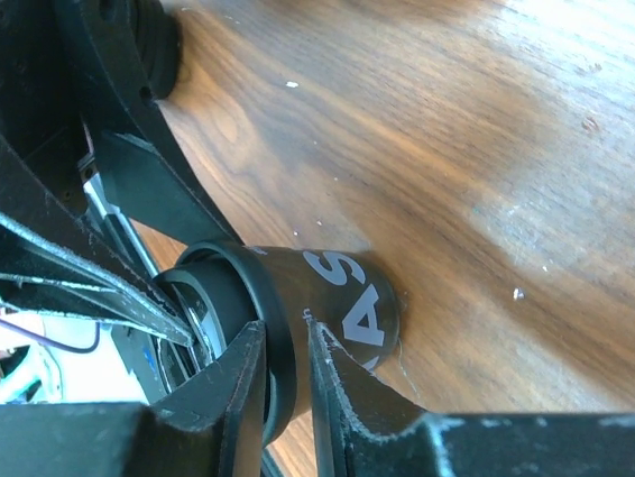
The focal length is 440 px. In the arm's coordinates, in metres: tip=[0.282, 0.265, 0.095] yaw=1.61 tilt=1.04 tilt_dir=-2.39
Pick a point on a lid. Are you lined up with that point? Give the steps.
Lid: at (267, 294)
Spot straight below the gripper: (294, 328)
Offset right in the picture ≈ -0.009 m
Offset up in the picture ≈ 0.010 m
Picture right, in the arm's axes = (cos(yaw), sin(yaw)) = (cos(1.61), sin(1.61)) = (-0.039, 0.999)
Picture up, in the arm's axes = (-sin(yaw), cos(yaw)) = (-0.999, -0.039)
Move = offset right × picture right + offset up × picture up = -0.009 × (-0.039, 0.999) + 0.010 × (-0.999, -0.039) = (-0.010, -0.009) m
Goal = tip + move = (0.282, 0.265) + (-0.010, -0.009) = (0.272, 0.256) m
Distance to move = √((-0.010)² + (-0.009)²) = 0.013 m
Lined up (within 0.02 m)? 0.013 < 0.02, so yes
